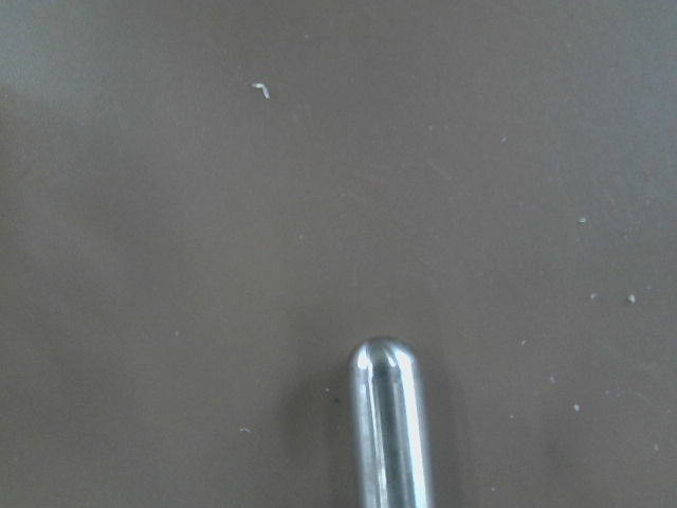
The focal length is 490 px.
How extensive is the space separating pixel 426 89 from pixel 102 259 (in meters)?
0.133

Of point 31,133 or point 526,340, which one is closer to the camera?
point 526,340

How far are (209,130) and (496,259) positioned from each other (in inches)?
4.46

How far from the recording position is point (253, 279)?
0.175m

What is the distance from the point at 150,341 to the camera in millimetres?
176

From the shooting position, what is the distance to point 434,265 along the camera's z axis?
0.562 feet

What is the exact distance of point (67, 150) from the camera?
0.607 ft

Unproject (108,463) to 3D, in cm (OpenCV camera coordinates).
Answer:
(-8.1, 7.2, 17.2)

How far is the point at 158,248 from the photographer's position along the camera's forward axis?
0.179m

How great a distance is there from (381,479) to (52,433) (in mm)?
117

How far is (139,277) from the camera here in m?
0.178

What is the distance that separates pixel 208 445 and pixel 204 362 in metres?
0.028

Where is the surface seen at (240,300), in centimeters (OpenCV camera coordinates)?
(-3.5, 1.5, 17.5)

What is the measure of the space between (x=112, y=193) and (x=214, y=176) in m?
0.039

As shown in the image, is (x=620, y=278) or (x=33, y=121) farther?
(x=33, y=121)

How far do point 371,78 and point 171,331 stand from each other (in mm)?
116

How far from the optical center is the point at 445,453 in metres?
0.165

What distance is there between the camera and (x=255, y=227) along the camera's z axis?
6.97 inches

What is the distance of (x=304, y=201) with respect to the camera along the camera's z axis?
17.7 centimetres

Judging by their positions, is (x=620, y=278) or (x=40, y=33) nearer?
(x=620, y=278)

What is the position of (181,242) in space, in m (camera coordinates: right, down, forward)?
(-0.057, -0.005, 0.178)
